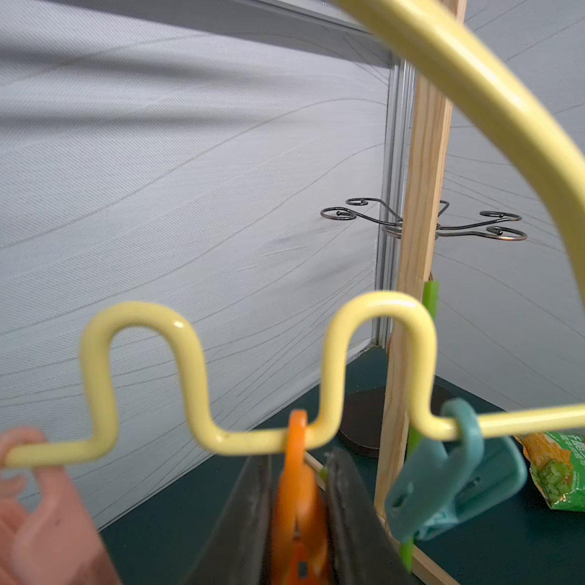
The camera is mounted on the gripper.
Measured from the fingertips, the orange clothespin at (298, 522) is 2.5 centimeters away.
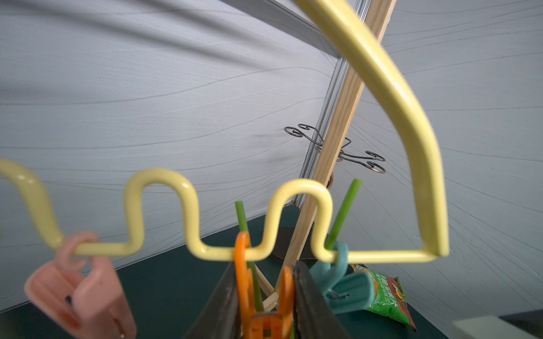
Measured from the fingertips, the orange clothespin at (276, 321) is 2.1 centimeters away.
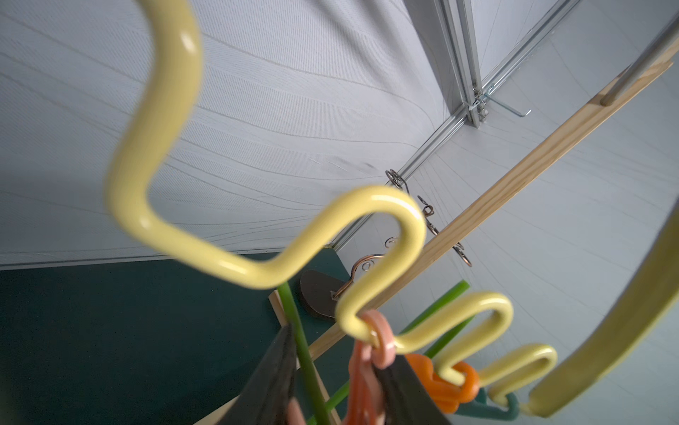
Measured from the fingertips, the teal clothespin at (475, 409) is 6.3 centimeters away.
